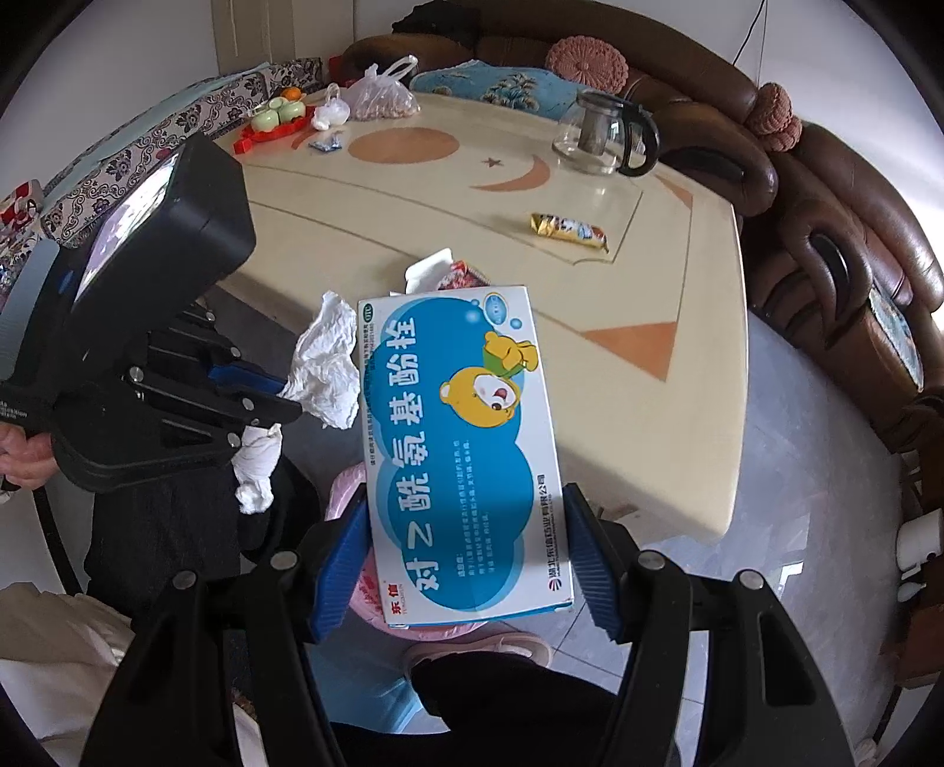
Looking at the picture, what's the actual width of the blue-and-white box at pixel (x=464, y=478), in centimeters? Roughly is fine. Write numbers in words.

Six centimetres.

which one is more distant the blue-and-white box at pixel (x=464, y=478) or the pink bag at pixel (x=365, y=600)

The pink bag.

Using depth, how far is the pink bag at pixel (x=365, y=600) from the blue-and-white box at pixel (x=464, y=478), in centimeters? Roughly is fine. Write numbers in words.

Forty-one centimetres.

